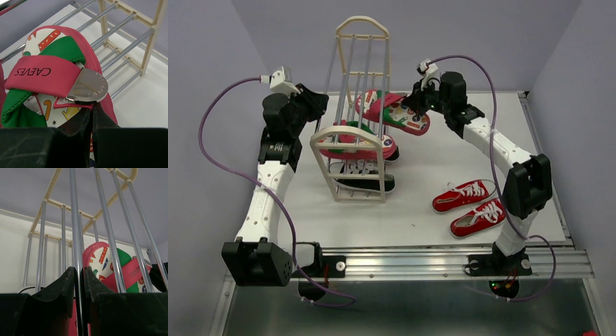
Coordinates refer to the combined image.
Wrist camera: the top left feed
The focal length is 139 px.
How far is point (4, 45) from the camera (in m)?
0.595
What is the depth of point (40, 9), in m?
0.603
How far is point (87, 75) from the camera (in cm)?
14.1
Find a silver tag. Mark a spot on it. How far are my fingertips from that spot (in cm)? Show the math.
Where the fingertips would meet: pixel (93, 102), depth ≈ 14.9 cm
Silver tag: pixel (89, 86), depth ≈ 13.1 cm
Ahead = object depth - fingertip depth = 13.1 - 14.9 = -1.8 cm
Right of the fingertips ≈ -0.4 cm
Down from the fingertips ≈ -1.8 cm
Straight-line distance = sqrt(ahead^2 + right^2 + down^2) = sqrt((-1.8)^2 + (-0.4)^2 + (-1.8)^2) = 2.6 cm
